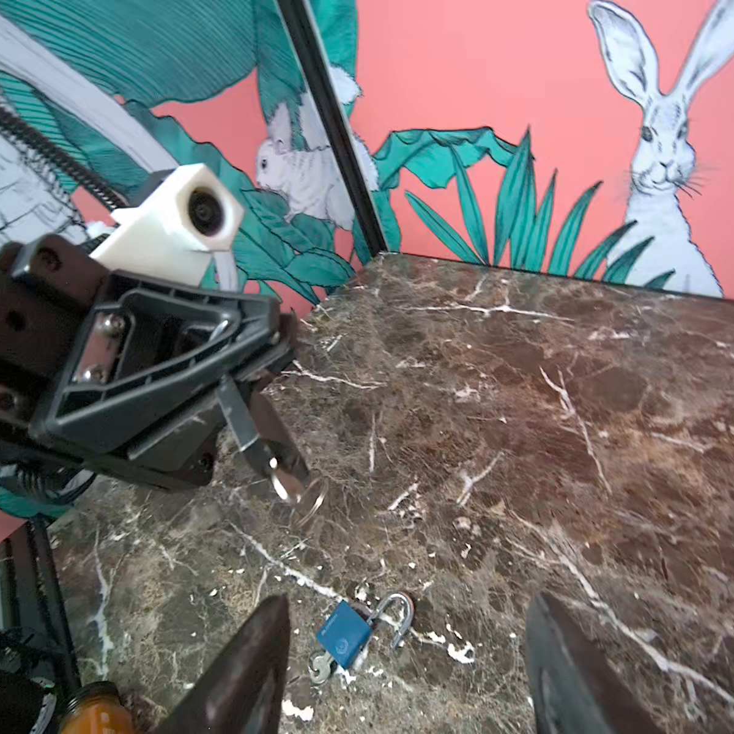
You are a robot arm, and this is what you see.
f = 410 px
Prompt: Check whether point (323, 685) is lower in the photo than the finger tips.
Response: Yes.

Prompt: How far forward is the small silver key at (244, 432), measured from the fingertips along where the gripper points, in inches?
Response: 1.8 in.

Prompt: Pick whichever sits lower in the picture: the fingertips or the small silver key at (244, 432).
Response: The fingertips.

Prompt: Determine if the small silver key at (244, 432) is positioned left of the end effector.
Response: Yes.

